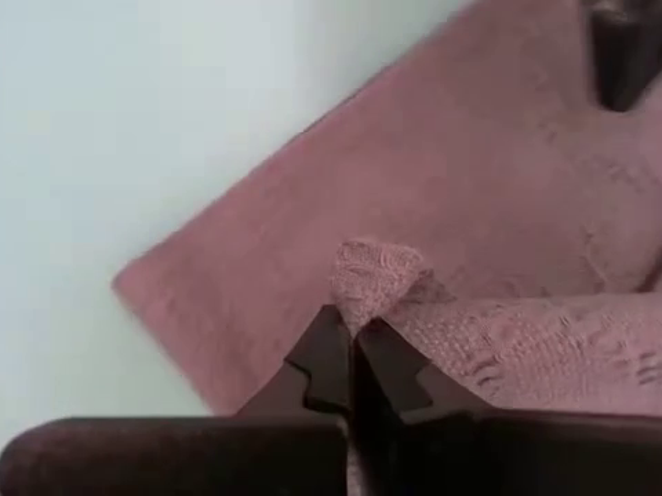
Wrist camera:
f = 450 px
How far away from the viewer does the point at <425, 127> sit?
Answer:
Approximately 19.6 centimeters
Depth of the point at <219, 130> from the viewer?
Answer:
Approximately 19.0 centimeters
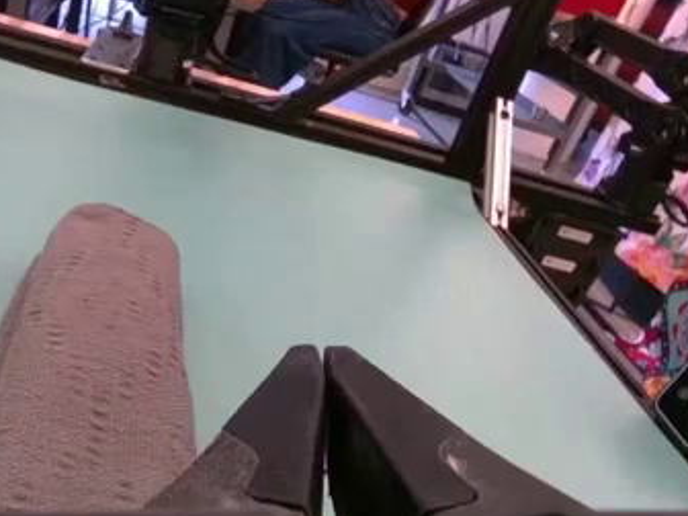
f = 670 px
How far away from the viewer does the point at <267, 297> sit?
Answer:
Approximately 45.4 centimeters
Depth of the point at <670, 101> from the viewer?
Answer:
Approximately 89.5 centimeters
